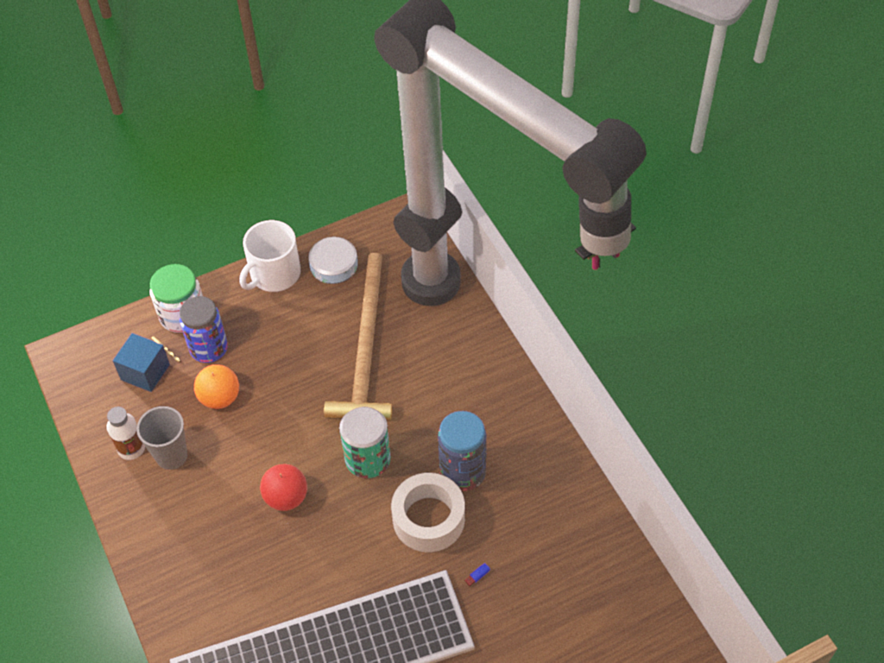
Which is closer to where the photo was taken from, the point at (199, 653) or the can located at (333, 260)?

The nearer one is the point at (199, 653).

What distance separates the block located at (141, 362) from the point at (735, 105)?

It's about 1.92 m.

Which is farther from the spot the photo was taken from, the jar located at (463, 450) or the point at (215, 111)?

The point at (215, 111) is further away.

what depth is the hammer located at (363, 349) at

Close to 2.25 m.

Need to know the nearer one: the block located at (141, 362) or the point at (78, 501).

The closer one is the block located at (141, 362).

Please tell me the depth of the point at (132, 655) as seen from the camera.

The point at (132, 655) sits about 2.67 m away.

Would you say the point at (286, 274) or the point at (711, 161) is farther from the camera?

The point at (711, 161) is the farther one.

